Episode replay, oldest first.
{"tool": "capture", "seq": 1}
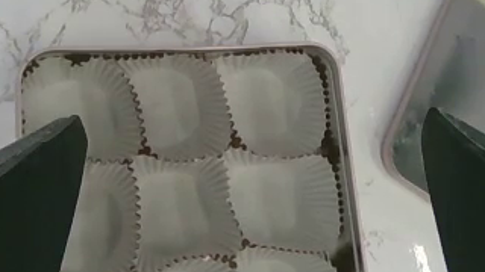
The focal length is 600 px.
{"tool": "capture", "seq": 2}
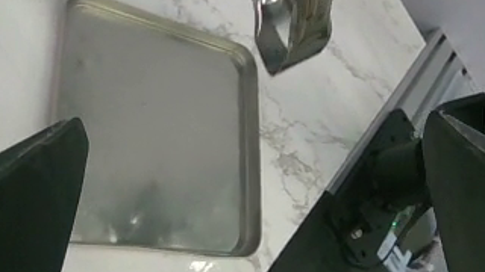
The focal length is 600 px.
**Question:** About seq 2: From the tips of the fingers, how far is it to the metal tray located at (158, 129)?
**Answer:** roughly 323 mm

